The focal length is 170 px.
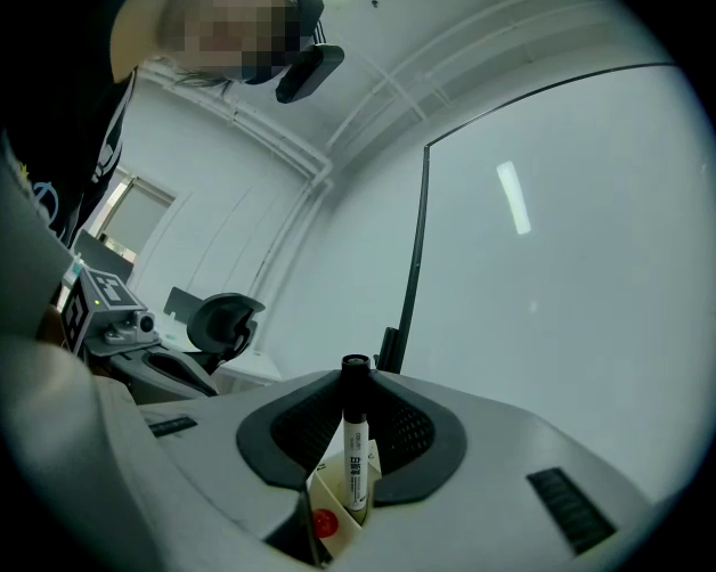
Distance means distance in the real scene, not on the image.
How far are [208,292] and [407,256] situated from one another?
1590 mm

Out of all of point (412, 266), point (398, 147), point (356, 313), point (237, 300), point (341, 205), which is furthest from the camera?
point (341, 205)

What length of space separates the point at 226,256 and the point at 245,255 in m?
0.177

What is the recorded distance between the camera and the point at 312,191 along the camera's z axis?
6.220ft

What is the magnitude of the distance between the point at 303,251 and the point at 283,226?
1.122 feet

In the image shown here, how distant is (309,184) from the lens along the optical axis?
71.69 inches

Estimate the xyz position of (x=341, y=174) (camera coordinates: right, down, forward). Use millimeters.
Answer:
(-237, -1585, 2189)

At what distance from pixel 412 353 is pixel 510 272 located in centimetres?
16.5

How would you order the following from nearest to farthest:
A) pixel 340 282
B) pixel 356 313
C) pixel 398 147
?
pixel 356 313
pixel 340 282
pixel 398 147

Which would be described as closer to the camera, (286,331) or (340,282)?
(340,282)

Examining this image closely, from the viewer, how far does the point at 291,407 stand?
2.82 inches

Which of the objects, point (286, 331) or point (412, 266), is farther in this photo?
point (286, 331)

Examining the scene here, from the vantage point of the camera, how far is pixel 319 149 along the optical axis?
6.078 feet

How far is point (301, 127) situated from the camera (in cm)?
168.1

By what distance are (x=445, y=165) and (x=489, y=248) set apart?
10.45 inches

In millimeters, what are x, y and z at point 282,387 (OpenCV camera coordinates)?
(-41, 55, 81)

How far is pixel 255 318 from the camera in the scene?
1.447m

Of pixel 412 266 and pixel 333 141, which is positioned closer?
pixel 412 266

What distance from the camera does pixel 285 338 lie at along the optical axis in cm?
143.4

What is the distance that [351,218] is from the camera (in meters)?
1.478

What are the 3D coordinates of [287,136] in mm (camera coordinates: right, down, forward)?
(-711, -1512, 1330)

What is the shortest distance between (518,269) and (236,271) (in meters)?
1.767

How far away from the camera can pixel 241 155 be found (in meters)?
1.372
